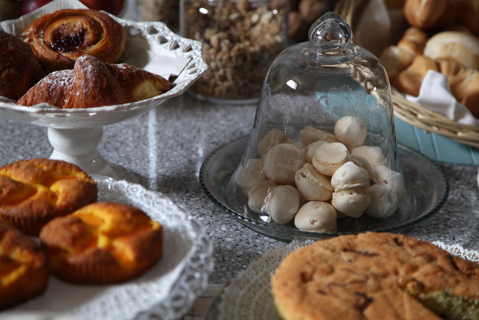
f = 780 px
Comparing the glass cloche dome and the golden muffin at (102, 243), the smaller distance from the camera belongs to the golden muffin.
Measured point to point, the glass cloche dome at (322, 139) and the golden muffin at (102, 243) are 286 mm apart.
Physically, the golden muffin at (102, 243) is about 94 mm in length.
Measured end to end, the pastry with jam swirl is approximately 116 mm.
From the viewpoint of this photo, the pastry with jam swirl is 865 mm away.
